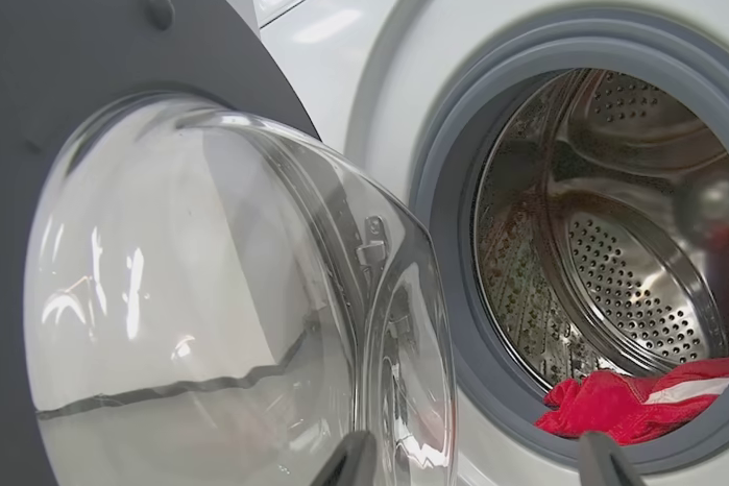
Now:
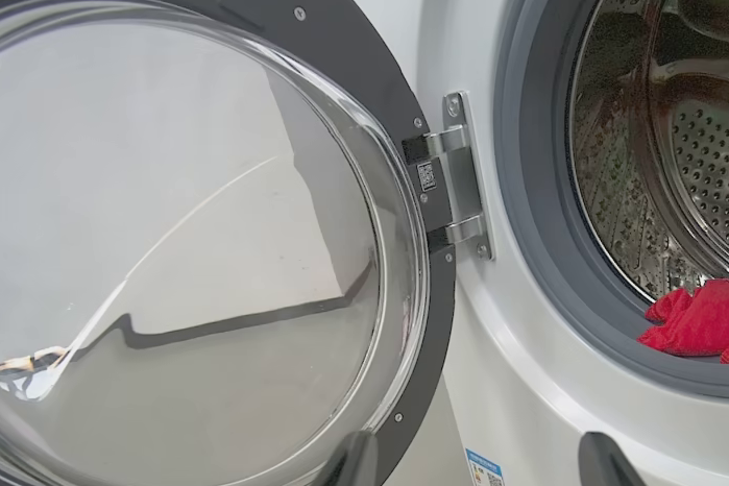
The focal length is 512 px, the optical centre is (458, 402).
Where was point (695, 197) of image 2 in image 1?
[591, 291]
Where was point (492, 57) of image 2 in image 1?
[405, 191]
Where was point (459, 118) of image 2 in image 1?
[379, 234]
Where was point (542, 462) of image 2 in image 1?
out of view
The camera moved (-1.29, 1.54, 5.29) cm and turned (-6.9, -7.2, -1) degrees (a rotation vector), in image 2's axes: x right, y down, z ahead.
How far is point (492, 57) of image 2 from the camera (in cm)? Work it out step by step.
Match in image 1: (405, 191)
Lens distortion: small
Without the rotation = (405, 191) rotated by (6.9, 7.2, 1) degrees = (473, 116)
Parallax in y = 116 − 57 = 59 px
Pixels from centre = 116 − 402 = -286 px
Depth = (focal length × move down − pixels from centre × move ahead) ÷ parallax = (512 × 1.54 − (-286) × 5.29) ÷ 59 = (788.48 − (-1512.94)) ÷ 59 = 2301.42 ÷ 59 = 39.0 cm
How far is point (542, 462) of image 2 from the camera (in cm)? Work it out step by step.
Match in image 1: out of view, so can't triangulate
Depth ≈ 55.6 cm
